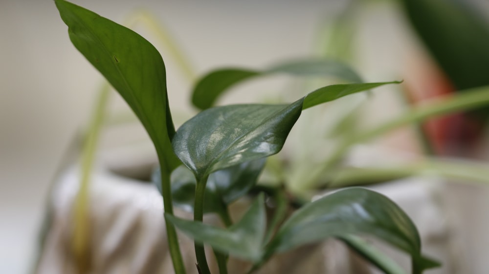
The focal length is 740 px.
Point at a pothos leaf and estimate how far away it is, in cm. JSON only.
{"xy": [246, 131], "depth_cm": 25.5}
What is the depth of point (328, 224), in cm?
24.9
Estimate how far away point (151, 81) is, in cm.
27.0
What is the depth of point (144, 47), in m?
0.263
